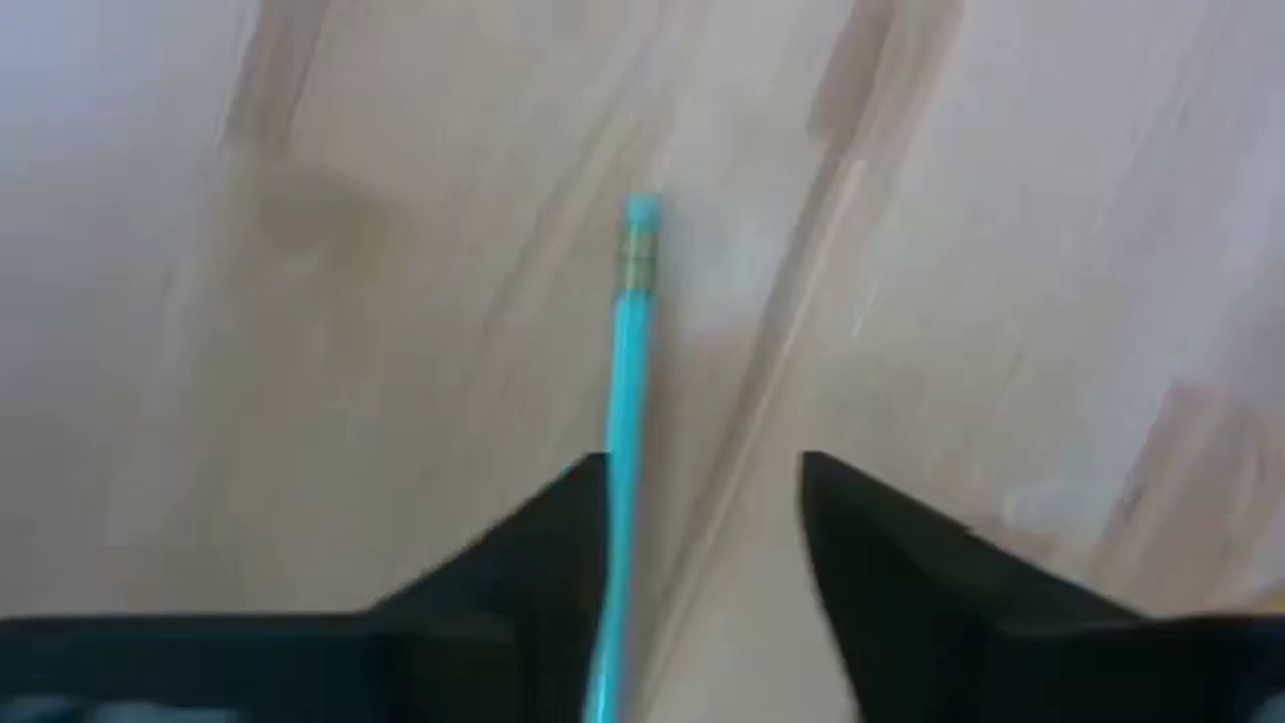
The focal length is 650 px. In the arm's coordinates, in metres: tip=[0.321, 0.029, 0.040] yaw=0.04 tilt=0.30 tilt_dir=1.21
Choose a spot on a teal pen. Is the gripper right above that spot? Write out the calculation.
Teal pen: at (627, 434)
Going straight down, the gripper lands at: (675, 441)
Error right in the image ≈ -0.011 m
Error up in the image ≈ 0.002 m
Image right, in the arm's axes = (cos(yaw), sin(yaw)) = (cos(0.04), sin(0.04)) = (0.999, 0.040)
Image up, in the arm's axes = (-sin(yaw), cos(yaw)) = (-0.040, 0.999)
Move = error right × image right + error up × image up = -0.011 × (0.999, 0.040) + 0.002 × (-0.040, 0.999) = (-0.011, 0.002) m
Goal = tip + move = (0.321, 0.029) + (-0.011, 0.002) = (0.310, 0.031) m
Length of the move = √((-0.011)² + 0.002²) = 0.011 m
Lined up (within 0.02 m)? 0.011 < 0.02, so yes
